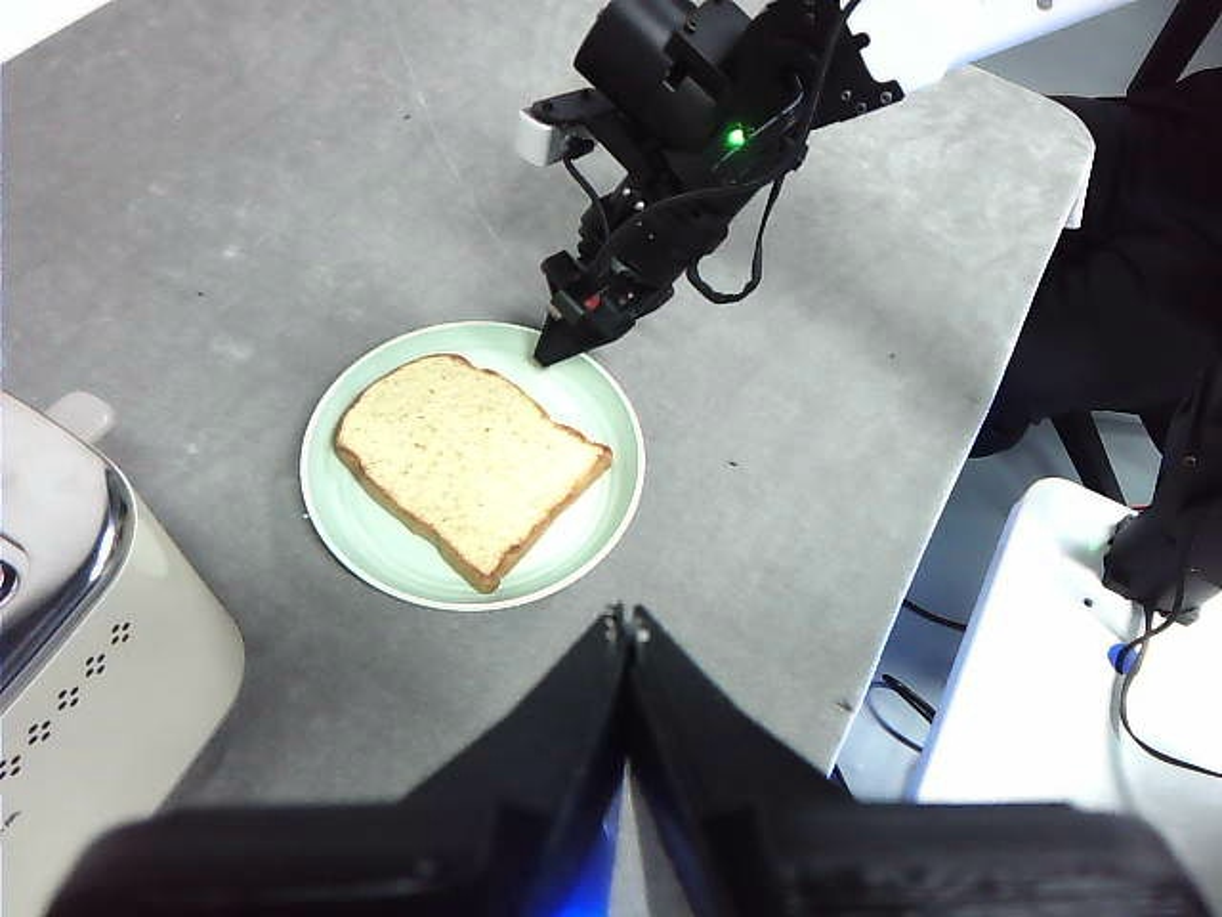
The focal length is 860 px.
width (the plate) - 20.1 cm
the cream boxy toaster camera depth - 32.2 cm
